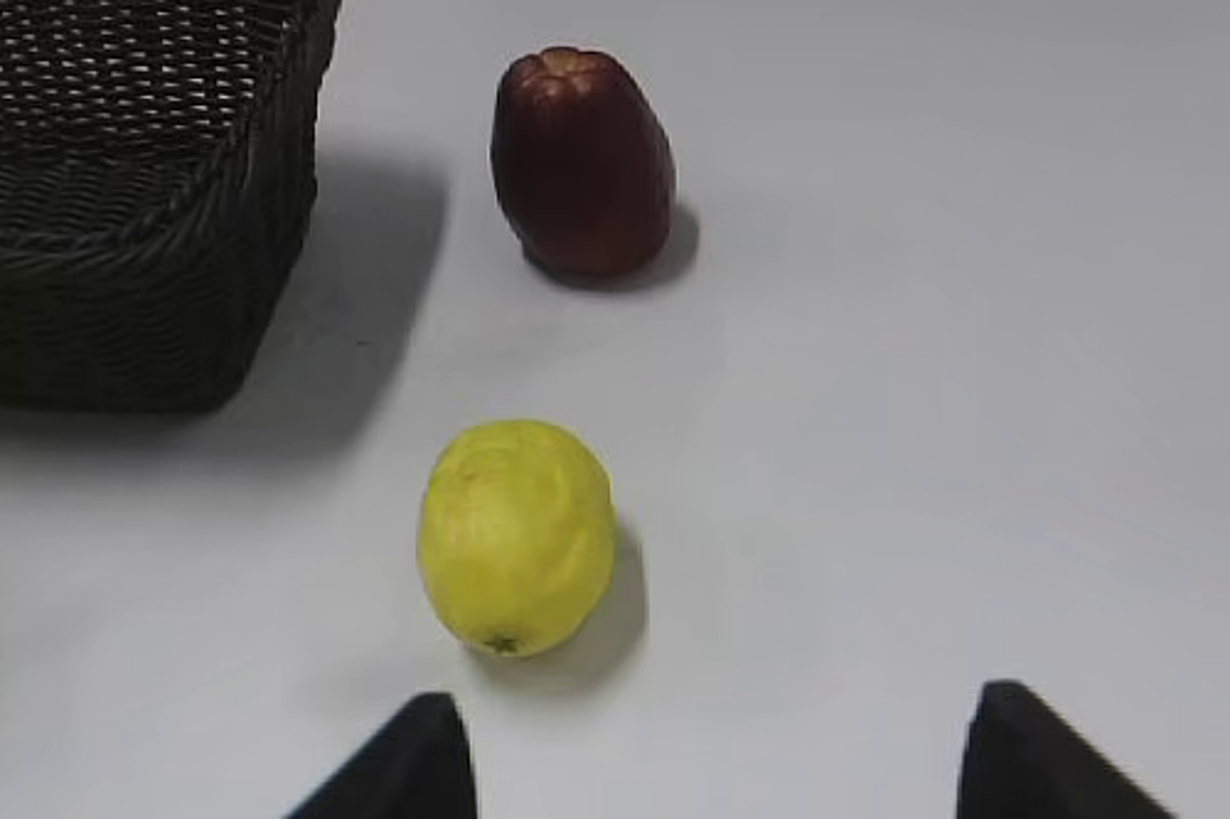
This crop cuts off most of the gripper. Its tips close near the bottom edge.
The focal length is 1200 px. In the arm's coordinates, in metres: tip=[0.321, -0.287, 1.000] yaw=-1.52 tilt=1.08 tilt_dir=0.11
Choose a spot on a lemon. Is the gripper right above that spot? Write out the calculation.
Lemon: at (520, 520)
Going straight down, the gripper lands: below the image
Error right in the image ≈ -0.067 m
Error up in the image ≈ 0.153 m
Image right, in the arm's axes = (cos(yaw), sin(yaw)) = (cos(-1.52), sin(-1.52)) = (0.051, -0.999)
Image up, in the arm's axes = (-sin(yaw), cos(yaw)) = (0.999, 0.051)
Move = error right × image right + error up × image up = -0.067 × (0.051, -0.999) + 0.153 × (0.999, 0.051) = (0.149, 0.075) m
New position = tip + move = (0.321, -0.287) + (0.149, 0.075) = (0.470, -0.212) m
Distance to move = √(0.149² + 0.075²) = 0.167 m
Lined up (within 0.02 m)? 0.167 ≥ 0.02, so no
